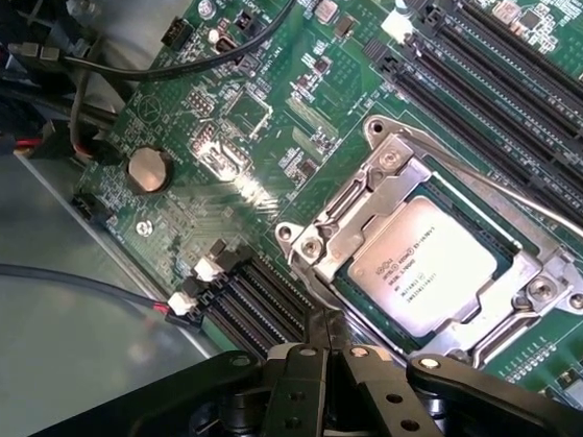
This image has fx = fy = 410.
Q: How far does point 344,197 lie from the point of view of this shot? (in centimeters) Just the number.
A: 15.7
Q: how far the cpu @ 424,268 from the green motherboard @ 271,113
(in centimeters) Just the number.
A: 8.6
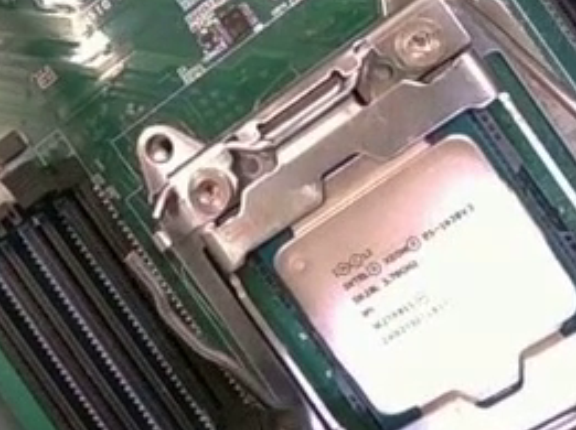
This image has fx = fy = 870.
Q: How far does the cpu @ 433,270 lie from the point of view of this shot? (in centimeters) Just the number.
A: 15.7
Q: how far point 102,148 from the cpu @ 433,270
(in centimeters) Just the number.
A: 6.8
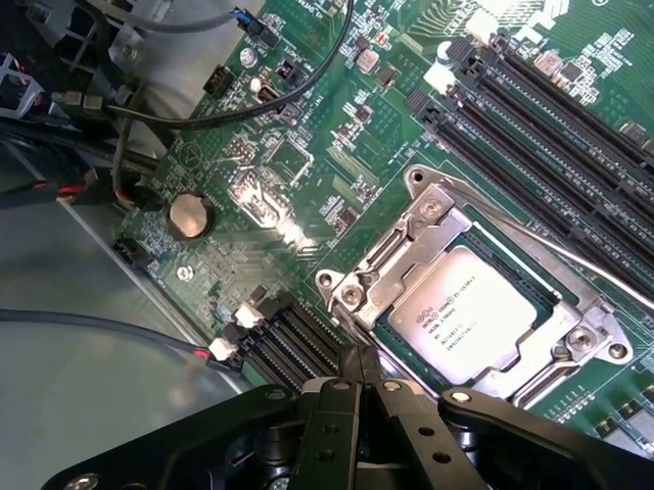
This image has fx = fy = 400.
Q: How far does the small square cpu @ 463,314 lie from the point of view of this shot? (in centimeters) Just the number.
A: 14.7
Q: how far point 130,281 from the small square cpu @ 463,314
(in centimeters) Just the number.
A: 15.0
